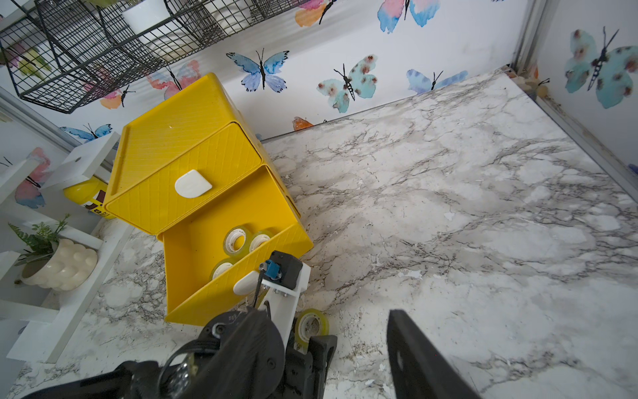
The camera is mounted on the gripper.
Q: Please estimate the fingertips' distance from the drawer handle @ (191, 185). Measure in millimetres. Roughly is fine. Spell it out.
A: Two hundred sixty-four millimetres.
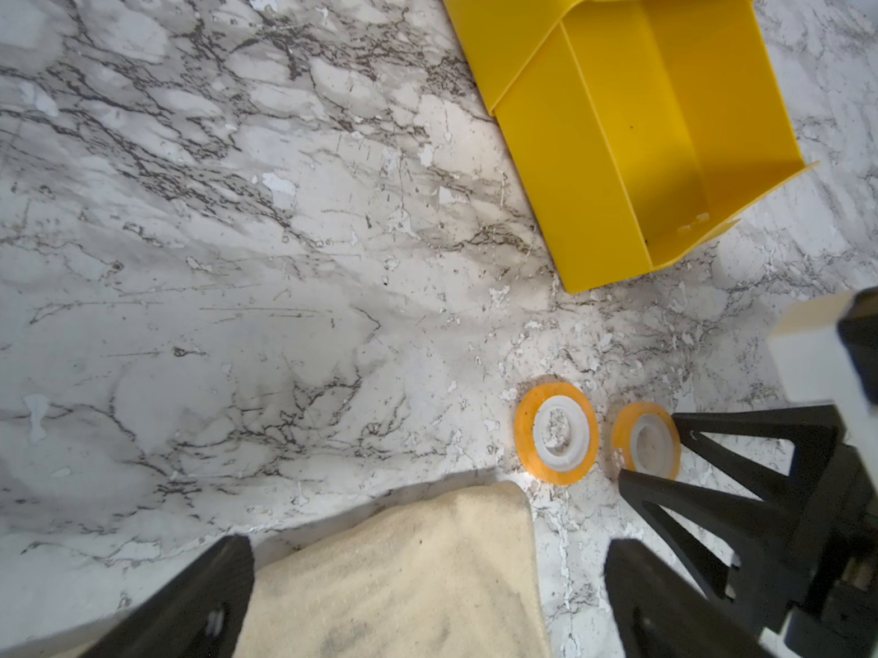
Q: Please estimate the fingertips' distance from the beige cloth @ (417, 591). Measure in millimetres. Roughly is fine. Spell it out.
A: Ninety-six millimetres.
